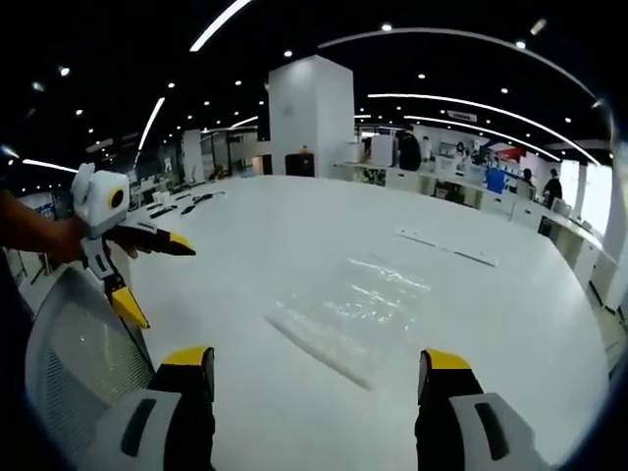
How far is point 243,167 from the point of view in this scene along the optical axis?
17.159 ft

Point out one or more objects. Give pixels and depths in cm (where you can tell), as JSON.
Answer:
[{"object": "white pillar", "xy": [309, 113], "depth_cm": 206.1}, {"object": "chair", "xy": [74, 358]}]

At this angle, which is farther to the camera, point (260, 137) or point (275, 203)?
point (260, 137)

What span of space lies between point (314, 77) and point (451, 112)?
11.156 ft

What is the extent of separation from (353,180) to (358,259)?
246.1 centimetres

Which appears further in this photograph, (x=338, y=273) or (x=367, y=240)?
(x=367, y=240)

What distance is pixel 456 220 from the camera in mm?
643

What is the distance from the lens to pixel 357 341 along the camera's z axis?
240mm

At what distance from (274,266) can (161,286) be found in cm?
24.1

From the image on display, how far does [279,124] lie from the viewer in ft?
8.095

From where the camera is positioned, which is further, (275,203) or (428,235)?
(275,203)

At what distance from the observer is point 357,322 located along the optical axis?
270mm

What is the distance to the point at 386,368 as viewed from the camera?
0.201 m

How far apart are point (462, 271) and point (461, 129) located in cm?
562.8

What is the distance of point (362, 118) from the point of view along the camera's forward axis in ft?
14.493

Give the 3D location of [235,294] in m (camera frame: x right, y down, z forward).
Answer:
(-0.132, 0.071, 0.322)

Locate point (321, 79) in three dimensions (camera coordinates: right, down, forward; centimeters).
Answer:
(8.0, -205.7, 185.0)

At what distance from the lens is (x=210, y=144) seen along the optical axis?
15.898 ft
